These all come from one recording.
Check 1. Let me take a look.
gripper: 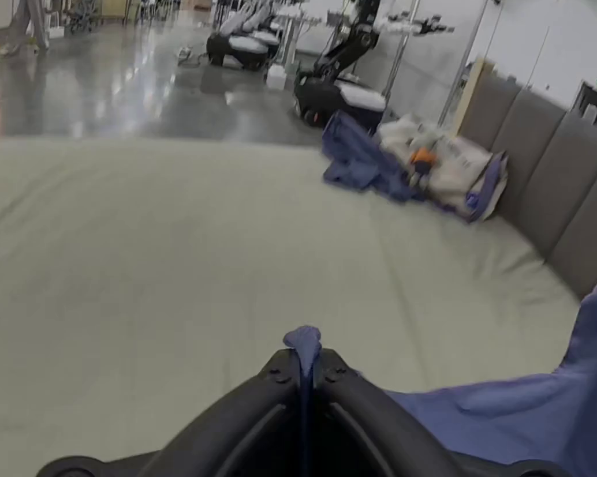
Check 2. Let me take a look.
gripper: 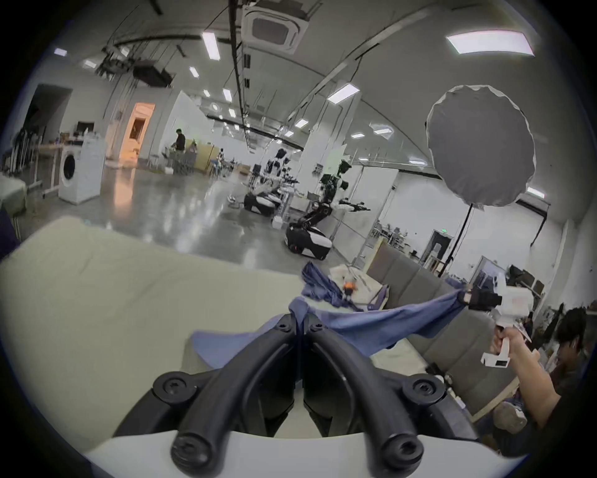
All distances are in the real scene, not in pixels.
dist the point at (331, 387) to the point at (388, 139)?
869.2 cm

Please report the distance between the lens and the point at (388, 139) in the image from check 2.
636.2 cm

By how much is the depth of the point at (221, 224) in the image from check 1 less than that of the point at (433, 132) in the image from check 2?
28.8 cm

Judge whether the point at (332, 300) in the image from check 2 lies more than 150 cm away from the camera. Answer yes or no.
no

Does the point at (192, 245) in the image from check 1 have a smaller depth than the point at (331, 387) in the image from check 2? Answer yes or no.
no

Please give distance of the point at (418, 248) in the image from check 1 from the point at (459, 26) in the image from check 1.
244.4 cm

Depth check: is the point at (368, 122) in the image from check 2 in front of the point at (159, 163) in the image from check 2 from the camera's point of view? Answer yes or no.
no

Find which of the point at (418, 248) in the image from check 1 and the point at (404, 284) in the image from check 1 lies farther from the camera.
the point at (418, 248) in the image from check 1

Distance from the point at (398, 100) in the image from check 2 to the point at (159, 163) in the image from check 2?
810.2 cm

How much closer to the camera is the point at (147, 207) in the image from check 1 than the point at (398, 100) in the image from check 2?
343.4 cm

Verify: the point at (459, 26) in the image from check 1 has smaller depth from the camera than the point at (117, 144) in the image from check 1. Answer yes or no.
no

